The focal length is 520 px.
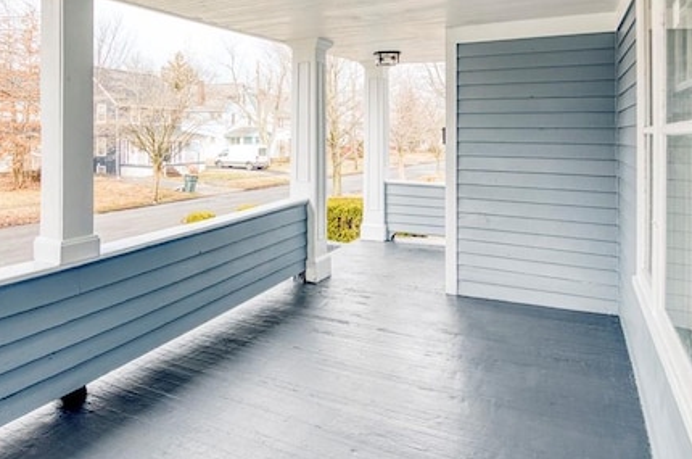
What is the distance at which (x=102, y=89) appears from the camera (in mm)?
6516

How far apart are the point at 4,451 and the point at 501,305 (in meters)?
4.02

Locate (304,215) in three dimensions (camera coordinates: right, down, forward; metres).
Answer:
(-0.44, -0.16, 5.48)

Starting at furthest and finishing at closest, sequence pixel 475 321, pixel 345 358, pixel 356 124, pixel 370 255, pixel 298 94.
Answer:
pixel 356 124
pixel 370 255
pixel 298 94
pixel 475 321
pixel 345 358

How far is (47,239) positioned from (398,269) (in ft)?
13.6

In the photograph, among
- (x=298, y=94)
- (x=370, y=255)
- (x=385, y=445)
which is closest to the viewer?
(x=385, y=445)

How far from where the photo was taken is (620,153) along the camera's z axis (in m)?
4.29

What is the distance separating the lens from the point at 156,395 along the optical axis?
10.2 ft

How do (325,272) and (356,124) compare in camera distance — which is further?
(356,124)

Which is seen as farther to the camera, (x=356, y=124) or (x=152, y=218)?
(x=356, y=124)

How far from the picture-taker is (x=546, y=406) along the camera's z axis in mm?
3150

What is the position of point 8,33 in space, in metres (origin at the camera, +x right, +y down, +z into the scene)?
(-3.43, -2.00, 4.94)

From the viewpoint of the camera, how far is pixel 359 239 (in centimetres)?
802

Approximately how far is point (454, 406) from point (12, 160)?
461 centimetres

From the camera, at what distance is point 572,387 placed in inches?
134

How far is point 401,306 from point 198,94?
17.4 feet

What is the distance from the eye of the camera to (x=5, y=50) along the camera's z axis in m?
4.97

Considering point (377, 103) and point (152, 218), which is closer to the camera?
point (152, 218)

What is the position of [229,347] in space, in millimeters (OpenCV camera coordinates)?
(-872, 866, 3857)

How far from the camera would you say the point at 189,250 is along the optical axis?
3.75 meters

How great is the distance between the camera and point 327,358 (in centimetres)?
371

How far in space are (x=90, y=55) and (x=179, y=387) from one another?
2.05 metres

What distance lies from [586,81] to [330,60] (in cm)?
749
